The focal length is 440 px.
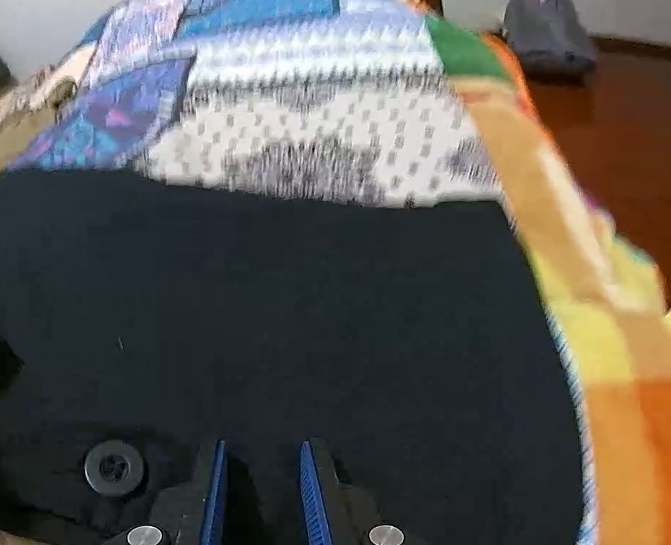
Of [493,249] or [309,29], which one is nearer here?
[493,249]

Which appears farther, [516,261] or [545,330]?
[516,261]

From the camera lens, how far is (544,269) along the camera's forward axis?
198 millimetres

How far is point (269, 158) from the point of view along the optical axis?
290mm

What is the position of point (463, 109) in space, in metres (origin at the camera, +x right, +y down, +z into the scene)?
(0.096, -0.120, 0.302)

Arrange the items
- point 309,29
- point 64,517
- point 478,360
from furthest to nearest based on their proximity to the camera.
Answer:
point 309,29 > point 478,360 > point 64,517

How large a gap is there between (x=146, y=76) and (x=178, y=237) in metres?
0.294

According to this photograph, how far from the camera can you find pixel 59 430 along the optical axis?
0.377 ft

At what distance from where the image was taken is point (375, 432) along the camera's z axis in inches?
5.00

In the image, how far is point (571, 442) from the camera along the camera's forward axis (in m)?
0.126

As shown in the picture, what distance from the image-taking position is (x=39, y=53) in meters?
1.362

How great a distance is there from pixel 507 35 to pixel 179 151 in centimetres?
147.0

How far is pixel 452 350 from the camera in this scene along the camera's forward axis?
5.96 inches

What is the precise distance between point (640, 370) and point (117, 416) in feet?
0.619

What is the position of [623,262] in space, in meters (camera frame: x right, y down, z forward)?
(0.182, -0.014, 0.239)

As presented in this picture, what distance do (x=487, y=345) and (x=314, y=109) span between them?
0.243 m

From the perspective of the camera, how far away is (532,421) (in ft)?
0.433

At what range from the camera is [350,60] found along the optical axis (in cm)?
37.1

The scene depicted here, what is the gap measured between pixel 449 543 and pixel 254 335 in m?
0.093

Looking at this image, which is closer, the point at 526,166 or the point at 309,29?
the point at 526,166

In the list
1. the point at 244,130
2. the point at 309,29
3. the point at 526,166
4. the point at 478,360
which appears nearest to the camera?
the point at 478,360

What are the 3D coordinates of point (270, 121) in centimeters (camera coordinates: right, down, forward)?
(-4.6, -11.7, 32.7)

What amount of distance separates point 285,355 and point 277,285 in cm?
3.3
